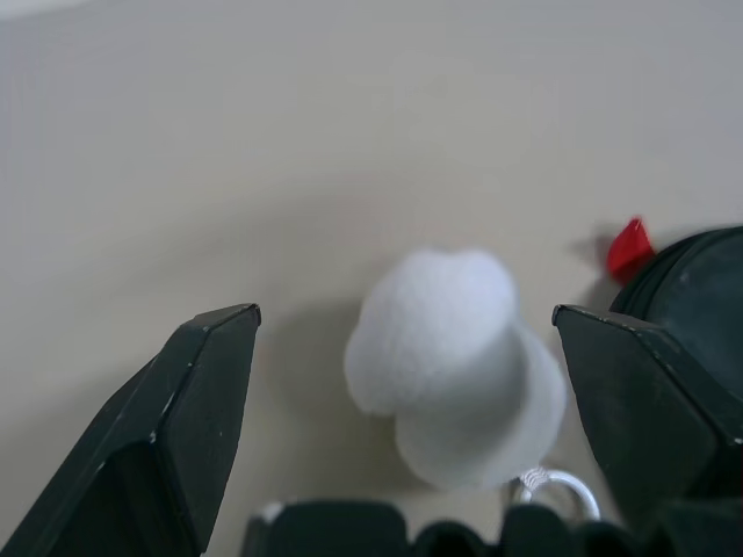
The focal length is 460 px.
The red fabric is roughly 2 centimetres across.
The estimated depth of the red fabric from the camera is 16 centimetres.
